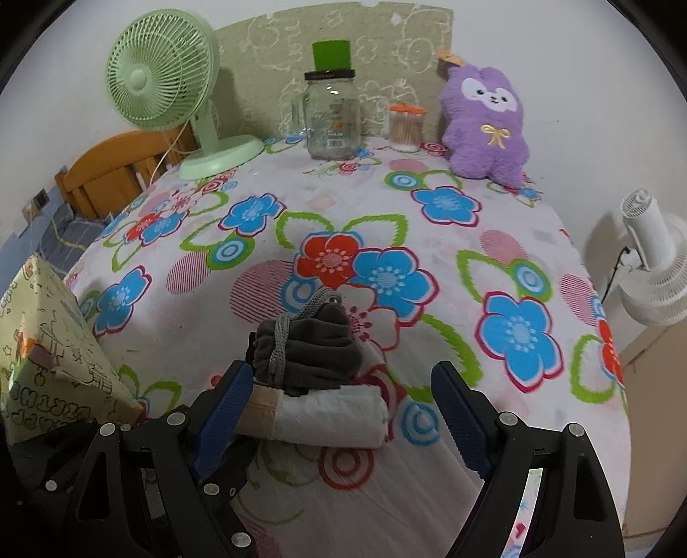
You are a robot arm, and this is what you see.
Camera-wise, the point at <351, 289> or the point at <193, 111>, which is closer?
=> The point at <351, 289>, it seems.
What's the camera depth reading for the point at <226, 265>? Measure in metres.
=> Looks like 0.226 m.
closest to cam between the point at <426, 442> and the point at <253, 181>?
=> The point at <426, 442> is the nearer one.
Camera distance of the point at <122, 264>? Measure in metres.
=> 0.247 m from the camera.
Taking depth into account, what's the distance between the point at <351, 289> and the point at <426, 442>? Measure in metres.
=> About 0.121 m apart.
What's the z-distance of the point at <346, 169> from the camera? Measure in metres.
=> Roughly 0.340 m from the viewpoint.
